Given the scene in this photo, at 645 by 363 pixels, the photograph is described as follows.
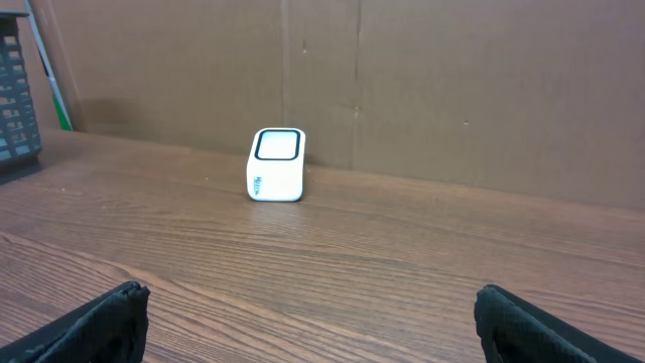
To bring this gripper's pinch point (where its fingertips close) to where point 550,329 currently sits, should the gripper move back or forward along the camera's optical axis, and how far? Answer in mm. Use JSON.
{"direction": "back", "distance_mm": 28}

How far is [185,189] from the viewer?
57.4 cm

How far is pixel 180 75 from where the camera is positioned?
72.5 cm

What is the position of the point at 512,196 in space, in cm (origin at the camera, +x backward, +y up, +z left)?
(-56.0, -2.7, -33.2)

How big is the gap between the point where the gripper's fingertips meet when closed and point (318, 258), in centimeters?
31.7

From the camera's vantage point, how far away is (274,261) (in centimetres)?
39.8

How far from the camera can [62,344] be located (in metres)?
0.06

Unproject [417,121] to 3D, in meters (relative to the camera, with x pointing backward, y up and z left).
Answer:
(-0.580, 0.104, -0.174)

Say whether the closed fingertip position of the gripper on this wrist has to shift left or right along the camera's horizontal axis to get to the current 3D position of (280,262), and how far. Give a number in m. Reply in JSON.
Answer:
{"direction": "left", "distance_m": 0.047}

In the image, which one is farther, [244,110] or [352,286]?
[244,110]

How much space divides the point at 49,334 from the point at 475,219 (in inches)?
20.30

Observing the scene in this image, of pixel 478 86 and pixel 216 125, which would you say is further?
pixel 216 125

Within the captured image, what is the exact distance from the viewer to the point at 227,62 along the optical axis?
0.67 m

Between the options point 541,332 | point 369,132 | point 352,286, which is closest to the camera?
point 541,332

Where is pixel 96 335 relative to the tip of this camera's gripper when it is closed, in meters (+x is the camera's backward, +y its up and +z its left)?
(0.022, 0.000, 0.050)

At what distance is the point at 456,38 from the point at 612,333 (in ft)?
1.39

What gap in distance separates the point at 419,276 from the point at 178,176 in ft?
1.54

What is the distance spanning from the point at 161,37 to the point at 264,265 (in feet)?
1.93

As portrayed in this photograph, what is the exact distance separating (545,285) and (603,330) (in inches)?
2.41

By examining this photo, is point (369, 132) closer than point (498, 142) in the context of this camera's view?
No

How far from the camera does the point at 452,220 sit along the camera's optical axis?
487mm

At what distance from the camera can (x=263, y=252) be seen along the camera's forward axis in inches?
16.33

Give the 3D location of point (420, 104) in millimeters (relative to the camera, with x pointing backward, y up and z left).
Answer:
(-566, 132, -175)

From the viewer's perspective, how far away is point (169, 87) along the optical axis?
29.58 inches

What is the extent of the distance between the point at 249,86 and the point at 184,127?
0.22 metres

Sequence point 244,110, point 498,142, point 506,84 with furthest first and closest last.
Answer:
point 244,110 → point 498,142 → point 506,84

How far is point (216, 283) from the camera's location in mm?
363
